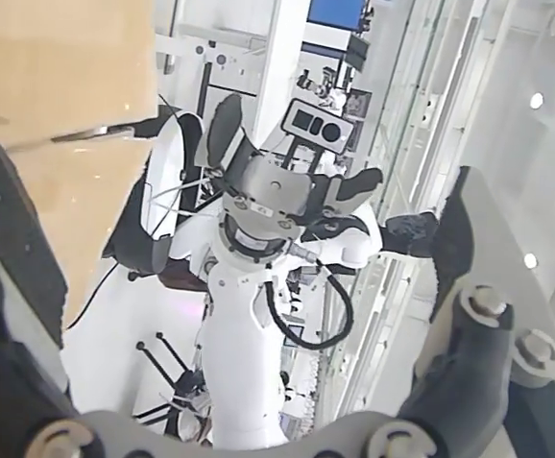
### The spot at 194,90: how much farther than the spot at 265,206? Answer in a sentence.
The depth of the spot at 194,90 minus the depth of the spot at 265,206 comes out to 2.51 metres.

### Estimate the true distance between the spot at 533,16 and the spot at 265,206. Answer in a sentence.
distance from the spot at 533,16 to the spot at 265,206 is roughly 8.37 metres

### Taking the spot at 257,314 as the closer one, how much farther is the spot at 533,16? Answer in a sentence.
The depth gap between the spot at 257,314 and the farther spot at 533,16 is 6.47 metres.

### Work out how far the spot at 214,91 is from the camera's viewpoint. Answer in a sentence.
As far as I can tell, the spot at 214,91 is 3.17 metres from the camera.

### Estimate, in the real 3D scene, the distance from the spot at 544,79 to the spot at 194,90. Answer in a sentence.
Taking depth into account, the spot at 544,79 and the spot at 194,90 are 6.61 metres apart.

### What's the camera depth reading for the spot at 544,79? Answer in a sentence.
The spot at 544,79 has a depth from the camera of 7.23 metres.

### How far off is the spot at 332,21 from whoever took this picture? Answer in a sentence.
The spot at 332,21 is at a depth of 6.75 metres.

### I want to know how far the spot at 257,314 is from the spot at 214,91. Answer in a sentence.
The distance separating the spot at 257,314 and the spot at 214,91 is roughly 2.93 metres.

